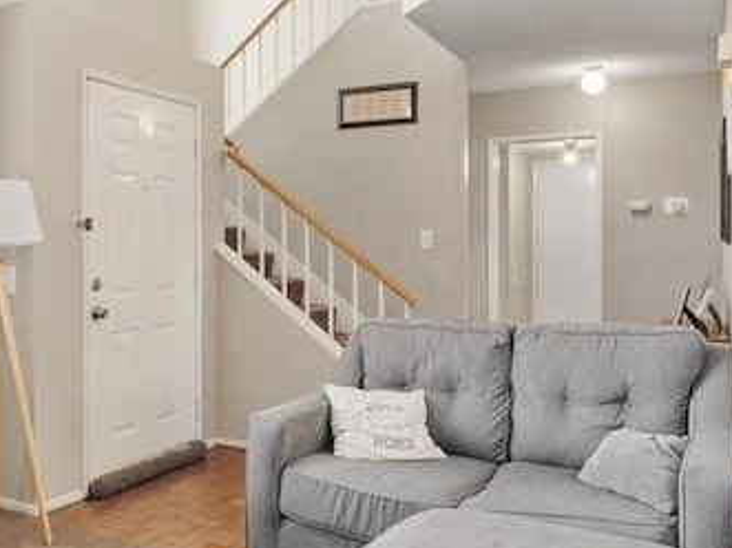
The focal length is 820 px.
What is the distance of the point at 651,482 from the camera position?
2539mm

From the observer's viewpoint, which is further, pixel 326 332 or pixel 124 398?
pixel 326 332

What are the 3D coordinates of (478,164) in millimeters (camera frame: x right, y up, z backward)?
(868, 865, -6581)

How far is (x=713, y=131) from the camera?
599 centimetres

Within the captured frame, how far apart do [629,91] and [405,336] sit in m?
3.72

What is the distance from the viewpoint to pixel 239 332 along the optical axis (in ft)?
15.5

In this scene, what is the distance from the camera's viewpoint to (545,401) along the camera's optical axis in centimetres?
300

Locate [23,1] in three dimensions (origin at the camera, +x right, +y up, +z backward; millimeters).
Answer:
(-1606, 1283, -3638)

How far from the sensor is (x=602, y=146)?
20.5 ft

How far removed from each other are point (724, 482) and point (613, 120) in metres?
4.41

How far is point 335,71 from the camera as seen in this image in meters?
5.78

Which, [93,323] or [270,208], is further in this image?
[270,208]

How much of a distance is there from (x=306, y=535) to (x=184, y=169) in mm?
2396

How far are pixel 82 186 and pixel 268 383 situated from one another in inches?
63.6

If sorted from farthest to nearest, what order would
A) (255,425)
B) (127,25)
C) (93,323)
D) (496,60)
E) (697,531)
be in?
(496,60), (127,25), (93,323), (255,425), (697,531)

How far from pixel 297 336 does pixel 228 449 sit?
79cm

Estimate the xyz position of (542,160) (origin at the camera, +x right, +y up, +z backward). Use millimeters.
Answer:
(1593, 1047, -7726)

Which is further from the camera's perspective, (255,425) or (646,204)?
(646,204)

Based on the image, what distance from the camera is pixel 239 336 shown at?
4.72 metres

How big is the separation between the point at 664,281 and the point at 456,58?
7.33 ft

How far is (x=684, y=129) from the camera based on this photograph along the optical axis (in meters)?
6.04

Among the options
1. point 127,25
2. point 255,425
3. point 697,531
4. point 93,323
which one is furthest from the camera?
point 127,25

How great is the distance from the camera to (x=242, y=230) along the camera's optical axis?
509cm
